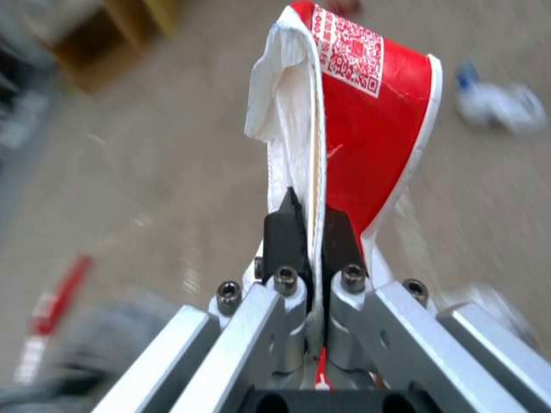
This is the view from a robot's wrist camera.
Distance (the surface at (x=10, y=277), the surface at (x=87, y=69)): 88 cm
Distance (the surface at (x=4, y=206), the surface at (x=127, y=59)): 78 cm
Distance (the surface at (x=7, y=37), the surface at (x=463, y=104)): 283 cm
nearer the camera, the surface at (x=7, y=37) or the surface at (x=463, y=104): the surface at (x=463, y=104)
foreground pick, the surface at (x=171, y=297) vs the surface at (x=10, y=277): the surface at (x=171, y=297)
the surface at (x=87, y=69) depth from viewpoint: 152 cm
